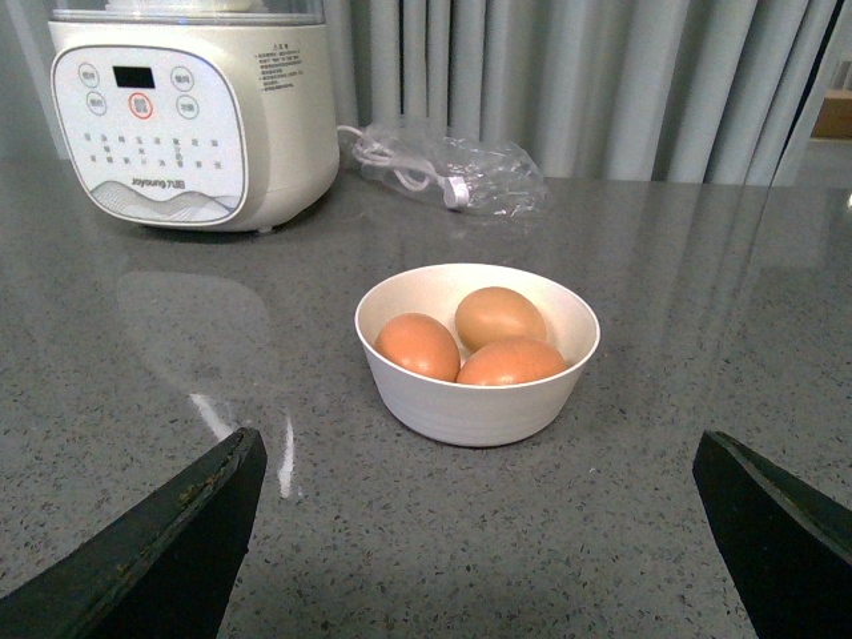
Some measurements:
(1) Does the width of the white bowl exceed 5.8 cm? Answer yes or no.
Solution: Yes
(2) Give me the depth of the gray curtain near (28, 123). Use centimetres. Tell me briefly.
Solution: 69.4 cm, roughly.
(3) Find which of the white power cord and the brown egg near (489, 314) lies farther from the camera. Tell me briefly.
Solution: I think the white power cord.
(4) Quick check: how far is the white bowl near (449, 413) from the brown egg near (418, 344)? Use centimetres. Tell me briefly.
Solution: Just about 3.9 cm.
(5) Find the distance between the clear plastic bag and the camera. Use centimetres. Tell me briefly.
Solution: Maybe 59.2 cm.
